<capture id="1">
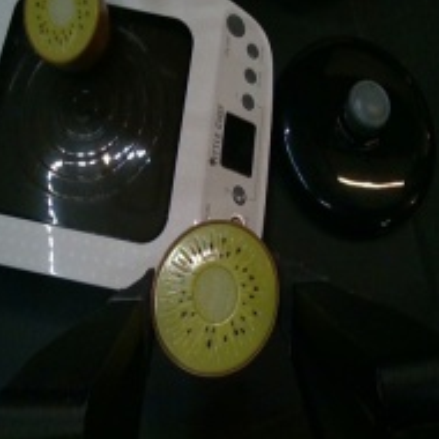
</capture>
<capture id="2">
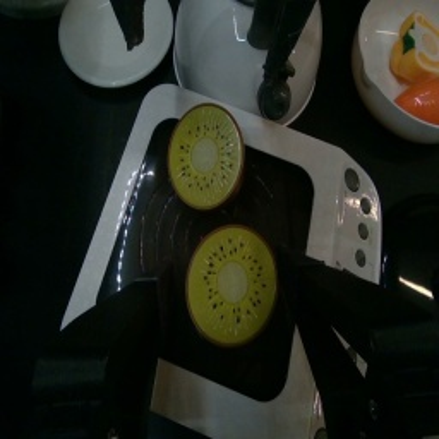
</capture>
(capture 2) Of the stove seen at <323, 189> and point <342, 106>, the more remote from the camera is point <342, 106>.
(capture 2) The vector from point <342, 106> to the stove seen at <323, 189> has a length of eight centimetres.
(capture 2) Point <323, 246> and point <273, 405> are seven centimetres apart.
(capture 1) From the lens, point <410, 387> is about seven centimetres away.
